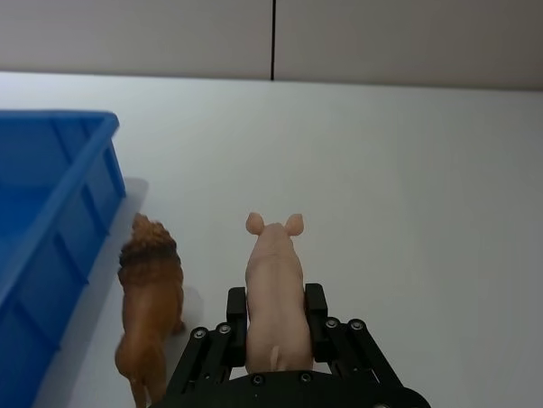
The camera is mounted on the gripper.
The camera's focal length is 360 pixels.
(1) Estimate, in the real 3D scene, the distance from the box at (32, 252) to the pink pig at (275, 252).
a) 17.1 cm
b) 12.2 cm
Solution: b)
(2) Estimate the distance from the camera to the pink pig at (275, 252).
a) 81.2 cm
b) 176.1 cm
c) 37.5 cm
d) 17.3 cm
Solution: d)
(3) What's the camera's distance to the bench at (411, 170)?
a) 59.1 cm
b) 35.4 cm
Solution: b)
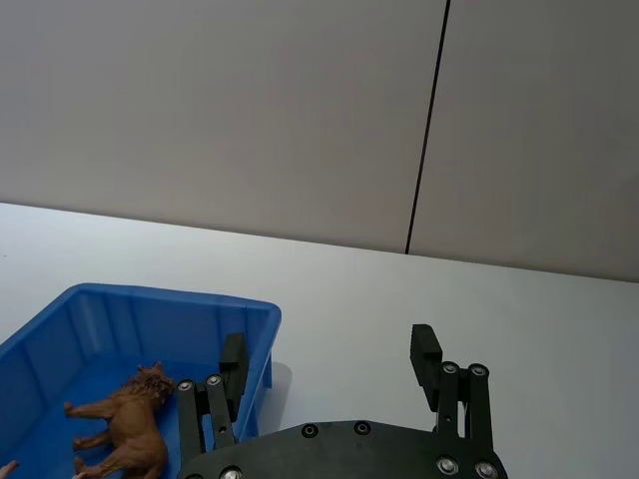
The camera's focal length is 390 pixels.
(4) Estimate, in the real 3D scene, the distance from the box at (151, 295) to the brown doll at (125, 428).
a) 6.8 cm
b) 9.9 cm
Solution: b)
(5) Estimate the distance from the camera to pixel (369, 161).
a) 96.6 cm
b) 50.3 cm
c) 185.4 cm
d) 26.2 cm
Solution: b)
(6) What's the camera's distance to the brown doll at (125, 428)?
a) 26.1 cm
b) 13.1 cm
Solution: a)
